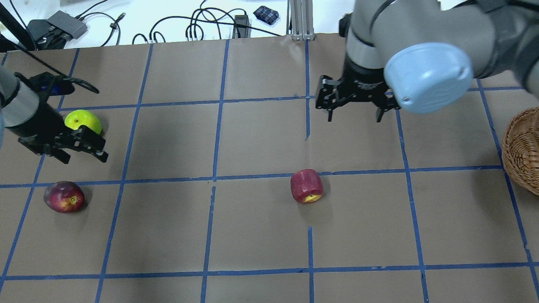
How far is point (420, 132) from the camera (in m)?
0.916
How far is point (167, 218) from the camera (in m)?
0.858
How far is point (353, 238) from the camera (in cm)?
80.9
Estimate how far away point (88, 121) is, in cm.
91.2
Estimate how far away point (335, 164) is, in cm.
89.2
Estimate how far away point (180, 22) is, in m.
1.237
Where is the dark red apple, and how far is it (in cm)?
(64, 197), 82.0 cm
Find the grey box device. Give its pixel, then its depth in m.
(55, 32), 1.228 m
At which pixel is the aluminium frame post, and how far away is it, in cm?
(299, 13), 98.0 cm
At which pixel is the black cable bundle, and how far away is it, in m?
(212, 18), 1.225 m
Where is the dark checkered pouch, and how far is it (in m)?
(270, 16), 1.205 m
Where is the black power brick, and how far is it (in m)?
(242, 27), 1.177 m
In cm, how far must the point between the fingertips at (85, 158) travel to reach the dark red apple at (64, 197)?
13.4
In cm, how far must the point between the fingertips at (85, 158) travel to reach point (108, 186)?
15.4
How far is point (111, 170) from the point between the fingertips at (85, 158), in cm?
15.9
